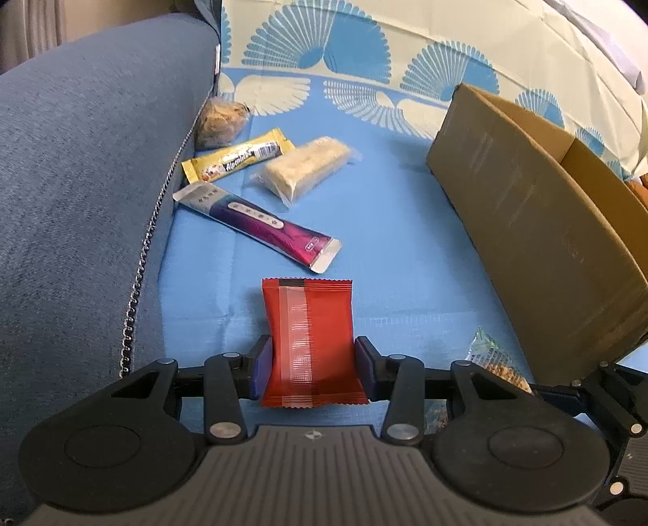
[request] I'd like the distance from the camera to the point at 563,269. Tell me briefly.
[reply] 0.175 m, roughly.
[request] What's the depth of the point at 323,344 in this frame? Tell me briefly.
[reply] Approximately 0.156 m.
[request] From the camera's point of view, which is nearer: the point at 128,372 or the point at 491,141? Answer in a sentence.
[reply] The point at 128,372 sits closer.
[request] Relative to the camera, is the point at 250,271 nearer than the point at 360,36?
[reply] yep
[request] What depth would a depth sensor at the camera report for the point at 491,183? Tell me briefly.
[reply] 0.260 m or so.
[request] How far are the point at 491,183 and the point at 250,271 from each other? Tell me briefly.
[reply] About 0.248 m, straight-line.
